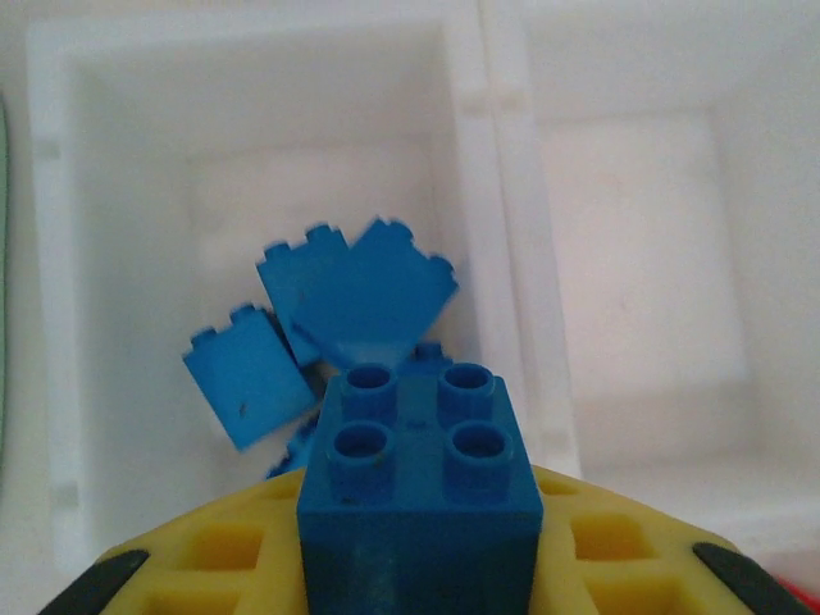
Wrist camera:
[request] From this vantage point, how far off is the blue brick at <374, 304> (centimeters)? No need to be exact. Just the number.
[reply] 15
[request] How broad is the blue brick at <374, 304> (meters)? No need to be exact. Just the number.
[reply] 0.04
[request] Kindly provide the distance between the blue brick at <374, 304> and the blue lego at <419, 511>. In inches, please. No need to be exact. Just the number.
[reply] 4
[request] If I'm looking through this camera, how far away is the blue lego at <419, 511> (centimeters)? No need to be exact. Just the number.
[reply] 6
